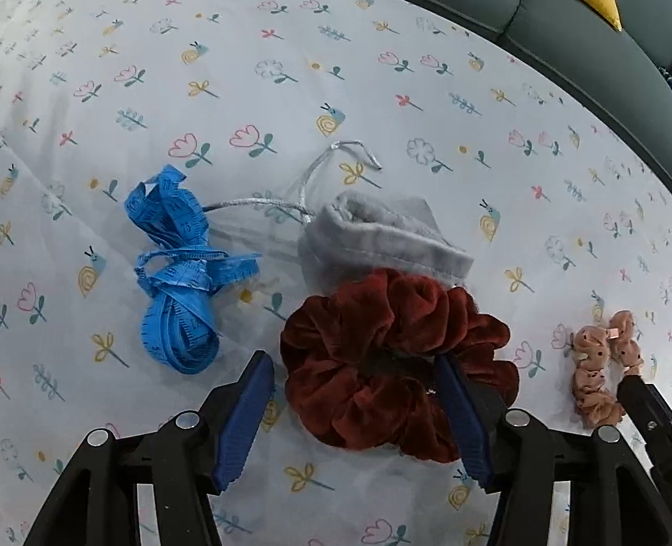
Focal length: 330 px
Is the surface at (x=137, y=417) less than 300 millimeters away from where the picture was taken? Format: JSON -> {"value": true}
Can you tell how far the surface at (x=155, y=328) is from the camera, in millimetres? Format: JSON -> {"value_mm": 100}
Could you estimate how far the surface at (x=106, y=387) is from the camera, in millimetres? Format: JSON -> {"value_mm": 107}
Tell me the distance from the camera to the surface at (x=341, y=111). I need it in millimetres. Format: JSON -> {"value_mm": 157}
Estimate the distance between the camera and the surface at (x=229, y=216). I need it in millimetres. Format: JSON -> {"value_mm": 134}
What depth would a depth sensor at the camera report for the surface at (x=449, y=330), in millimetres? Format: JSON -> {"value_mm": 106}
